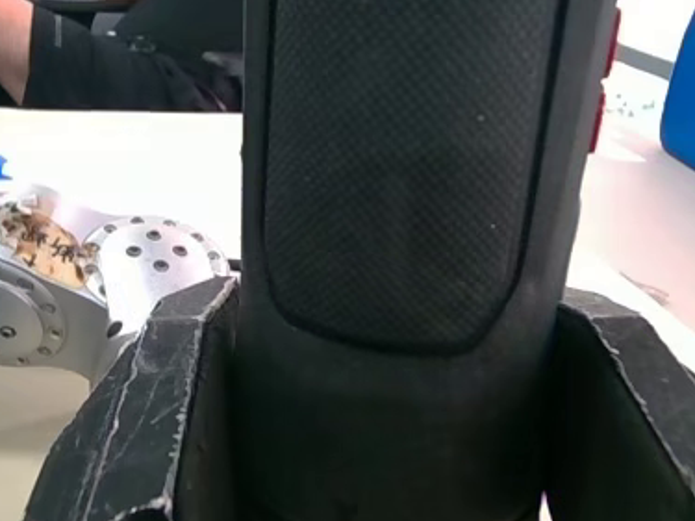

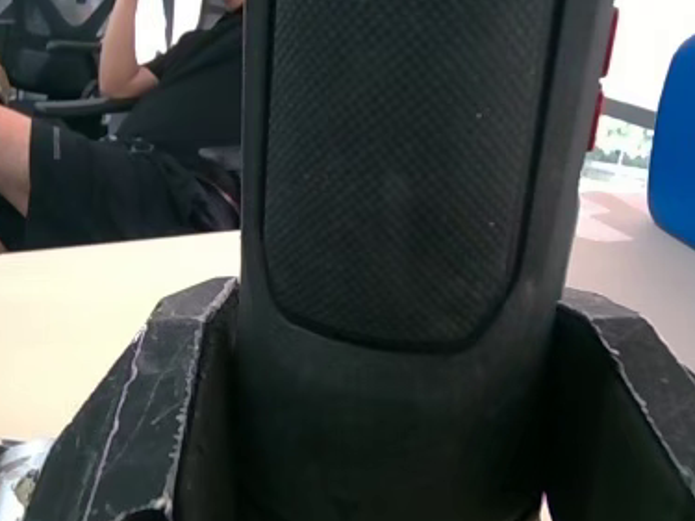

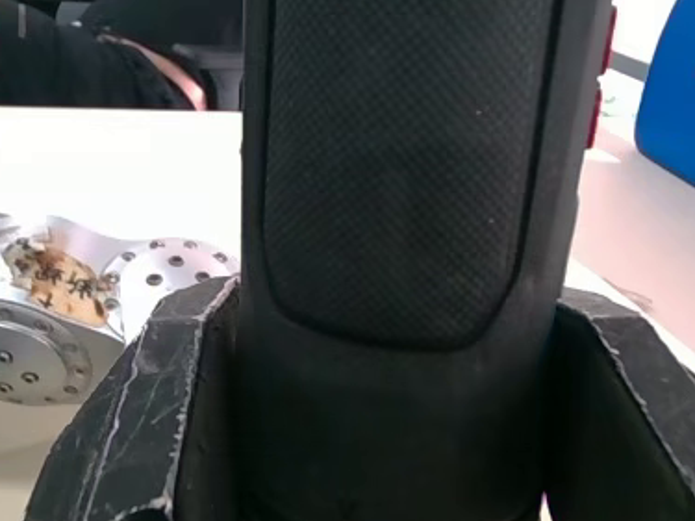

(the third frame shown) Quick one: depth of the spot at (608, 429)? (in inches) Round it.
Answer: 3in
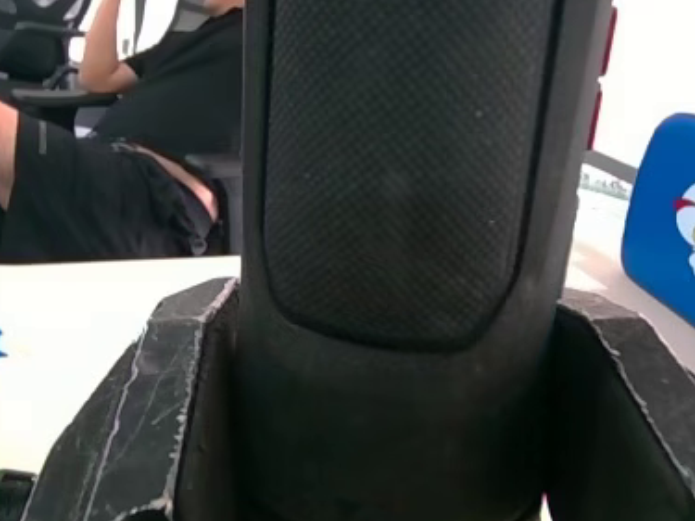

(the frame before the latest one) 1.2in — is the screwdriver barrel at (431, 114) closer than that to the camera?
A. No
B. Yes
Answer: A
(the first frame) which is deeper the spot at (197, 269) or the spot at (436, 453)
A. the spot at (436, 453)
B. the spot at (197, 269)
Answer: B
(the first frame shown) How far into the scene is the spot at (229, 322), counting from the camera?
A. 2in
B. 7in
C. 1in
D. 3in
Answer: D
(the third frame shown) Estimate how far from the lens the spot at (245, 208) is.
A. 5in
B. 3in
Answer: B
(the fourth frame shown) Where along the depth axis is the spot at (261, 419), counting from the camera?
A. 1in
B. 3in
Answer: B
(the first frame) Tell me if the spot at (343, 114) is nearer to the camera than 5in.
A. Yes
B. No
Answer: A
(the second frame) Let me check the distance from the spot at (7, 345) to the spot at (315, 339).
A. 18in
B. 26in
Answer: A
